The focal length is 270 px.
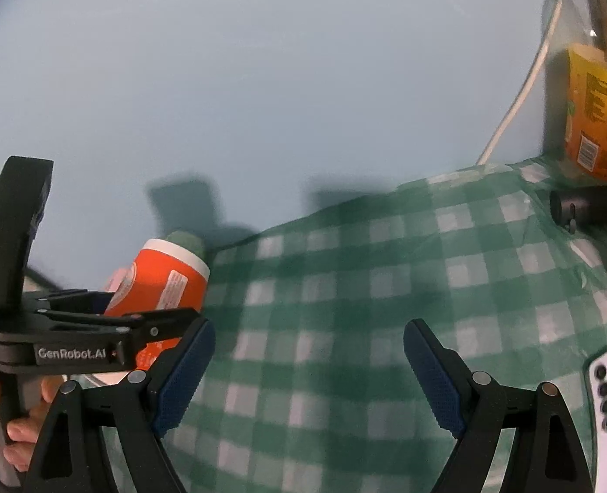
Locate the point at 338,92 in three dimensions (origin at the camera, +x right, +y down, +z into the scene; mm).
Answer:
(28, -128, 196)

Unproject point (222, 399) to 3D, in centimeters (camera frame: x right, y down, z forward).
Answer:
(-7.9, 14.5, 22.0)

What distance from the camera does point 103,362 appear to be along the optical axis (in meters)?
0.086

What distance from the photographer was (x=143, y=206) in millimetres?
296

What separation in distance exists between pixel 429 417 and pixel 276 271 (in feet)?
0.671

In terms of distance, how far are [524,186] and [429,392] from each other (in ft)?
0.788

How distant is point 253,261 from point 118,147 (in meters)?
0.208

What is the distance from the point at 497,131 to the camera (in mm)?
199

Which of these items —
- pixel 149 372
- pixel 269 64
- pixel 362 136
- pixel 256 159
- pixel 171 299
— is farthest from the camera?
pixel 256 159

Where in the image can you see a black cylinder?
(590,209)

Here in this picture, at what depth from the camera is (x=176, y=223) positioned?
0.321 metres

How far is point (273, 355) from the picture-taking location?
22.8cm

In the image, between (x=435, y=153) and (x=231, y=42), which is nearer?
(x=231, y=42)

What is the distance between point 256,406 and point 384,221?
0.700 ft

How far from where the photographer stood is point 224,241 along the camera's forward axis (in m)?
0.349

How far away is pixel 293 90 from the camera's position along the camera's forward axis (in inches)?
7.73

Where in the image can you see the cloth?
[320,299]

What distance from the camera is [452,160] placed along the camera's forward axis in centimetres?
23.7

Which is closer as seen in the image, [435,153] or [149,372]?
[149,372]

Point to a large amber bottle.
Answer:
(603, 99)
